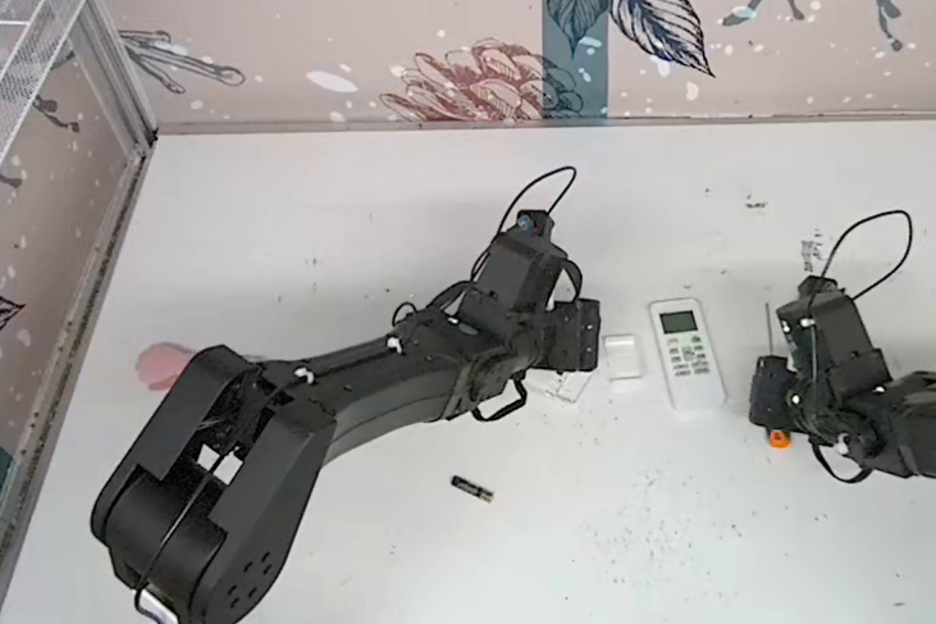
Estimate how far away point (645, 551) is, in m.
0.876
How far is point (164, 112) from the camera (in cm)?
126.0
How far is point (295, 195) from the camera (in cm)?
119.2
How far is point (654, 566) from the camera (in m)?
0.866
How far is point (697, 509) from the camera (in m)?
0.900
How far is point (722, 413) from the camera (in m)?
0.964
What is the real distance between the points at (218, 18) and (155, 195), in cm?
24.5
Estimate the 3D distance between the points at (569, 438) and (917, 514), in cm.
34.4
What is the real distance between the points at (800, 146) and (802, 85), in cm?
9.9
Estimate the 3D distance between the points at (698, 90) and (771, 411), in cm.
51.6
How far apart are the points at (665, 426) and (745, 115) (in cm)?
48.6
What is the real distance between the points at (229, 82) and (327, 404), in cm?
80.0
